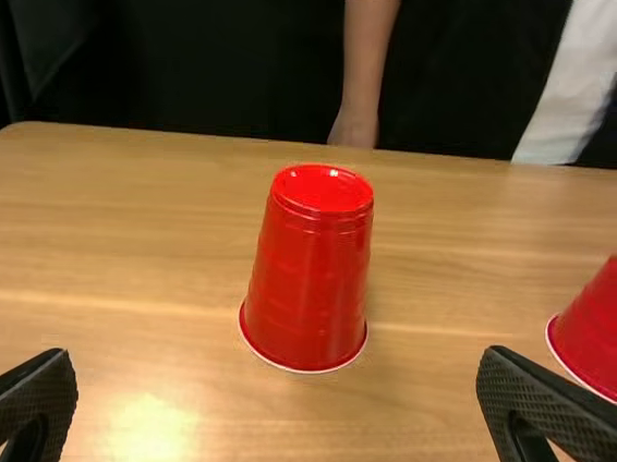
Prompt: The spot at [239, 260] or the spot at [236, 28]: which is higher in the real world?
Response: It's the spot at [236, 28].

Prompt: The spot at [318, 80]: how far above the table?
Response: Its height is 6.7 cm.

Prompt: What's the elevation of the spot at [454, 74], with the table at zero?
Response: It's 10.3 cm up.

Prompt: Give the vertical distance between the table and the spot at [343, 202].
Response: It's 11.2 cm up.

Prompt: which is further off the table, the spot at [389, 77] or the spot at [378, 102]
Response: It's the spot at [389, 77].

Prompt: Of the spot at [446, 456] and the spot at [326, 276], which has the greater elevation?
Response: The spot at [326, 276] is higher.

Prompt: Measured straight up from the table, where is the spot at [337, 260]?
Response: It's 8.2 cm up.

